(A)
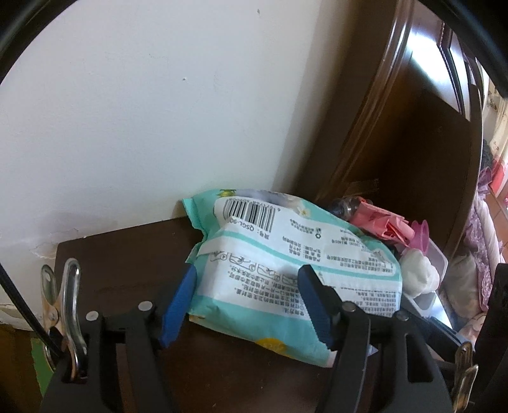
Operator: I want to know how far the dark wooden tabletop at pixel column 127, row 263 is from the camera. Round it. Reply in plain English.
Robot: I'd say 14 centimeters.
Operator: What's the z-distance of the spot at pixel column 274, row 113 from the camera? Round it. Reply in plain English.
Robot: It's roughly 14 centimeters from the lens.
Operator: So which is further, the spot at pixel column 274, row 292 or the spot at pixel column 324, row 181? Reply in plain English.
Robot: Looks like the spot at pixel column 324, row 181.
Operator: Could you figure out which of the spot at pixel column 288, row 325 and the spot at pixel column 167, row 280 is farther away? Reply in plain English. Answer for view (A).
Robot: The spot at pixel column 167, row 280, it's more distant.
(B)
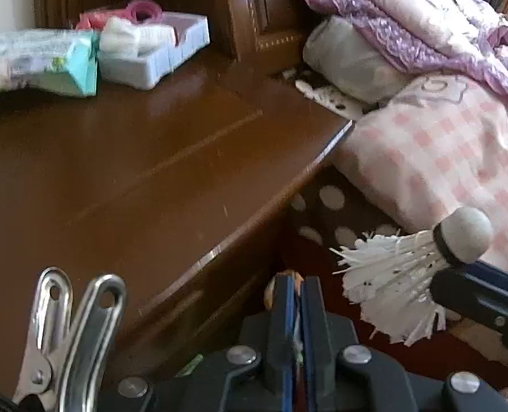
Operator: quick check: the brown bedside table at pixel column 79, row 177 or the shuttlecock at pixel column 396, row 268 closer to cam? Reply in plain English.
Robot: Pretty sure it's the shuttlecock.
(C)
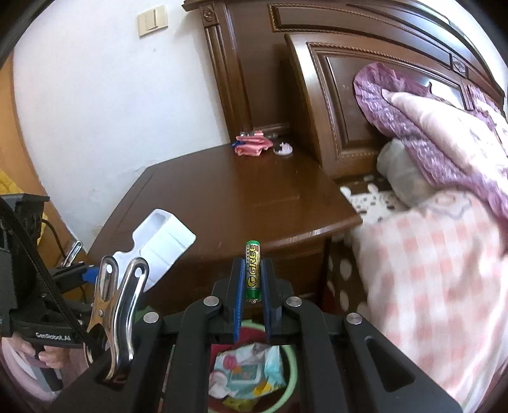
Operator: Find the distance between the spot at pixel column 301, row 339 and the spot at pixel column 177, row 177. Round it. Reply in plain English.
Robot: My estimate is 42 centimeters.
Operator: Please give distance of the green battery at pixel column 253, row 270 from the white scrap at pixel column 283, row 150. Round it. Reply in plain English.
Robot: My estimate is 35 centimeters.
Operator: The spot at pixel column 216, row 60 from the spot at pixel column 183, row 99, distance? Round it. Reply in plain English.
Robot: It's about 15 centimeters.
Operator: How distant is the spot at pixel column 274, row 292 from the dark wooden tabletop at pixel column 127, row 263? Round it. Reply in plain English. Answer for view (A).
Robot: Looks like 12 centimeters.
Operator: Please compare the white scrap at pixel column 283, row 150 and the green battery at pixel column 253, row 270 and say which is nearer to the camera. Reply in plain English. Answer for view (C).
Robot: The closer one is the green battery.
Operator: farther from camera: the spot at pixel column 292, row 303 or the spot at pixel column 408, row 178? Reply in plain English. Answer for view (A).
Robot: Probably the spot at pixel column 408, row 178.
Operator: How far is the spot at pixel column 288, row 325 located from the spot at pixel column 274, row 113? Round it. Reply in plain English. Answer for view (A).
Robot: Roughly 15 centimeters in a straight line.
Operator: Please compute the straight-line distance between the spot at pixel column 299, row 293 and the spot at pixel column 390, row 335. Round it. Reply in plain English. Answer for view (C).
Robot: Looks like 25 centimeters.
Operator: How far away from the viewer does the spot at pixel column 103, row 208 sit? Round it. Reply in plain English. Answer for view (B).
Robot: I'd estimate 22 centimeters.
